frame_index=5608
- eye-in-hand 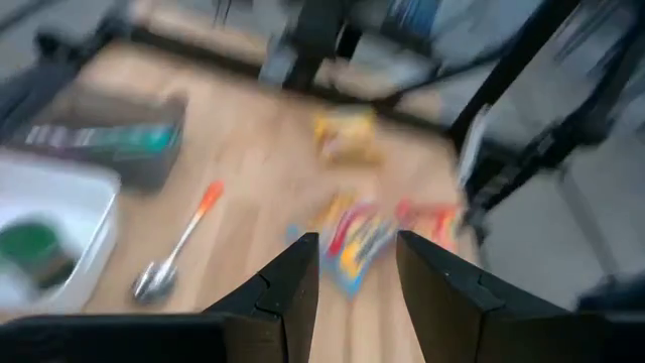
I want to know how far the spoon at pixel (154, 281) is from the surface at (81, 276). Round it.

7 cm

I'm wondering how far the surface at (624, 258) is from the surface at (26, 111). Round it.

286 cm

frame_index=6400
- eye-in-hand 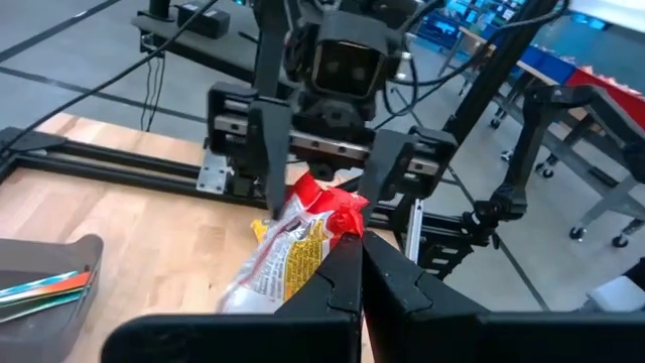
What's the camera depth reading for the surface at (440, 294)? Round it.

6 cm

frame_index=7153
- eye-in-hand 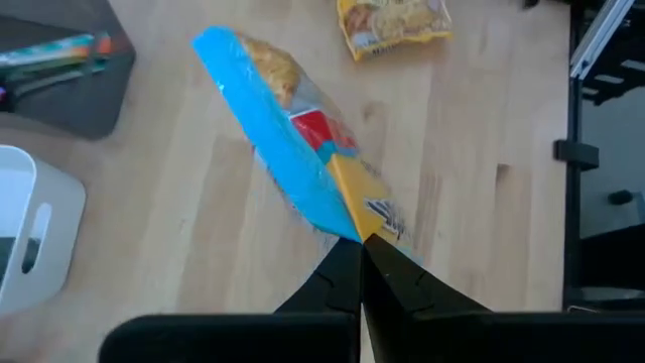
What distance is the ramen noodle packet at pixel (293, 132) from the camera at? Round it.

11 cm

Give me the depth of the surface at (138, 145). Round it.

35 cm

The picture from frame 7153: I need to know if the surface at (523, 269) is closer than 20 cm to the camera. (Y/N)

N

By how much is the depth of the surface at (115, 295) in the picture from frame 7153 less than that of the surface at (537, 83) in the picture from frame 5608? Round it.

298 cm

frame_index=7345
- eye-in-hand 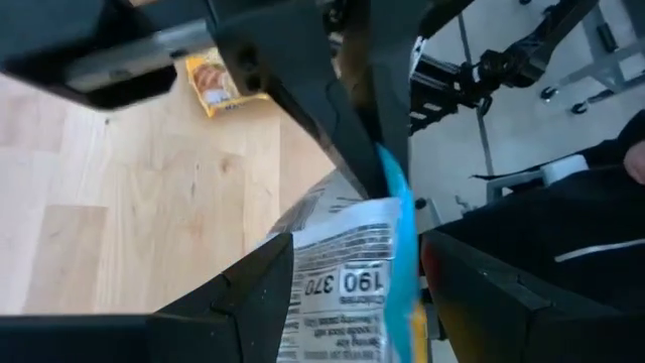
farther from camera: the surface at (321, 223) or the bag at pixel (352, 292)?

the surface at (321, 223)

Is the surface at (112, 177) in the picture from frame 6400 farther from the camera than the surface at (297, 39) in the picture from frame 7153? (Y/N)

Y

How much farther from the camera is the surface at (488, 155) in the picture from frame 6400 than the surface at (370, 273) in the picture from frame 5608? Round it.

346 cm

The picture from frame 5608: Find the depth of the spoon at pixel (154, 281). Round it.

36 cm

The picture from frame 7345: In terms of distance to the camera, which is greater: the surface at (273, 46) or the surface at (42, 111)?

the surface at (42, 111)

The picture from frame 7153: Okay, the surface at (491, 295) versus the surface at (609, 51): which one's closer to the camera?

the surface at (491, 295)

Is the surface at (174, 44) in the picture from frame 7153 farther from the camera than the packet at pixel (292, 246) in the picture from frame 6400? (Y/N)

Y

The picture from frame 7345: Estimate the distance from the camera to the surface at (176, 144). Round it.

38 cm

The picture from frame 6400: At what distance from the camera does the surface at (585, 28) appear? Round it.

402 cm

